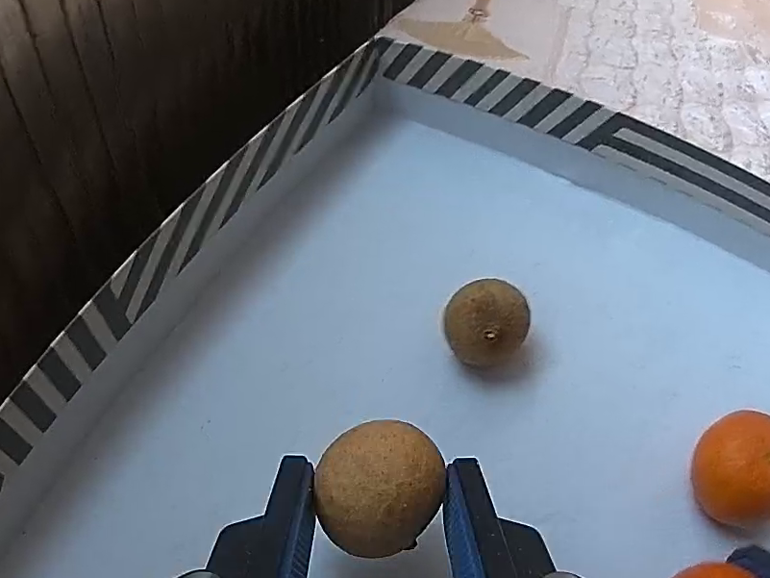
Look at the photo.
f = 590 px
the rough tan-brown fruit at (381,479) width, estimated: 0.025 meters
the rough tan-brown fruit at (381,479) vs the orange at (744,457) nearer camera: the rough tan-brown fruit
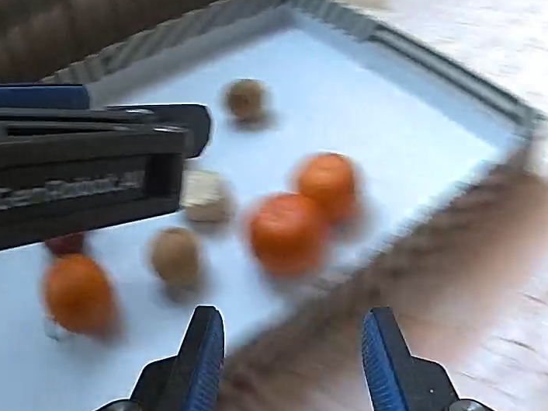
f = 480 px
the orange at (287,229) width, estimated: 0.031 meters
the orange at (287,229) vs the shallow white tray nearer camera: the orange
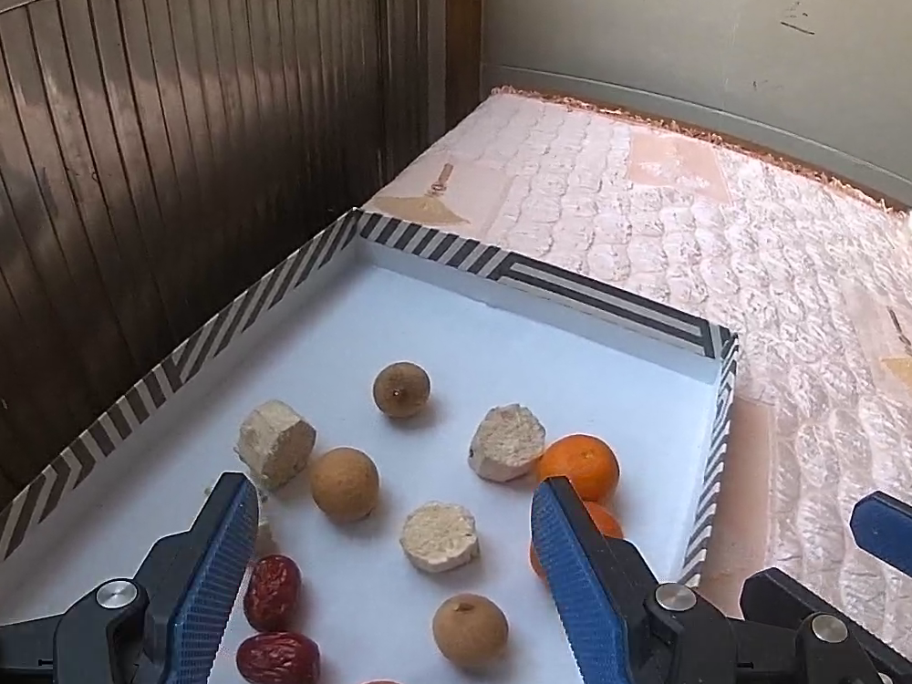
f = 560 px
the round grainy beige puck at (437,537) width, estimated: 0.027 meters
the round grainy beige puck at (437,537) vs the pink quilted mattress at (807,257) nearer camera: the round grainy beige puck
